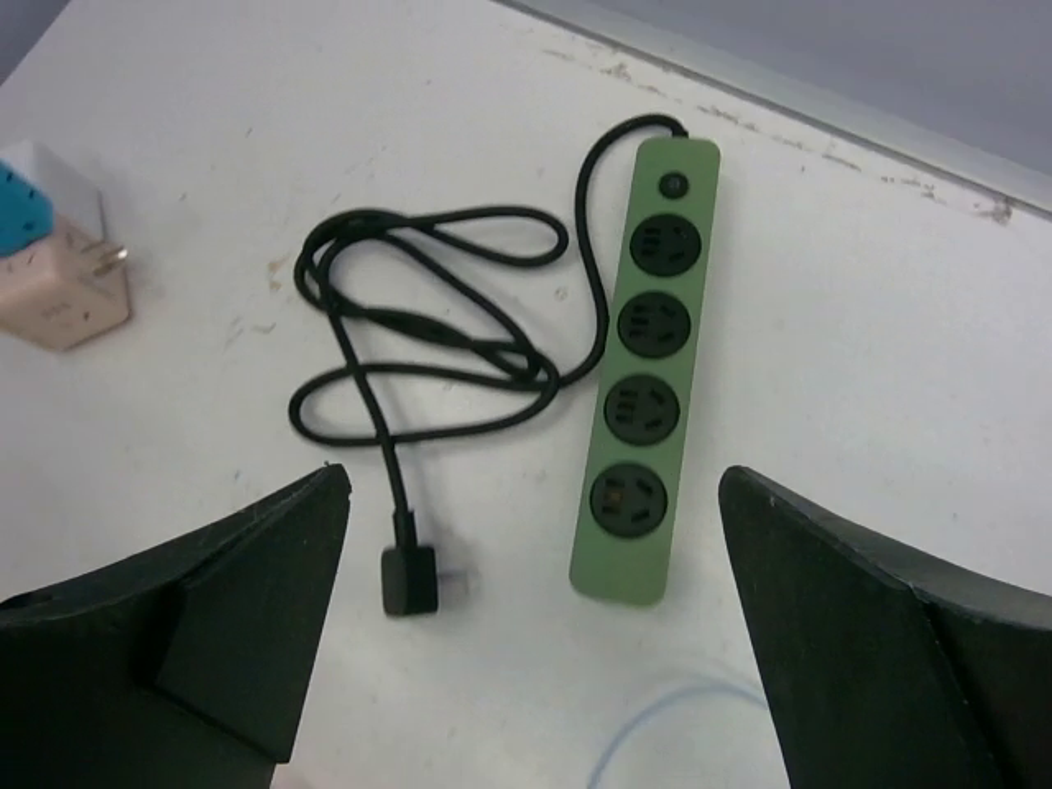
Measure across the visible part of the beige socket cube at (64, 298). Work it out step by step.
Real span ≈ 8.0 cm
Endpoints: (64, 219), (64, 349)
Apparent span = 349 - 219 = 130 px
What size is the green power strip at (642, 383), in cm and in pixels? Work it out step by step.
Real span ≈ 24.4 cm
Endpoints: (615, 600), (674, 139)
Apparent span = √((674 - 615)² + (600 - 139)²) = 465 px
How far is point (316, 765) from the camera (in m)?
0.329
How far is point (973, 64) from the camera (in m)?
0.323
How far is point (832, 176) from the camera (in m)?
0.363
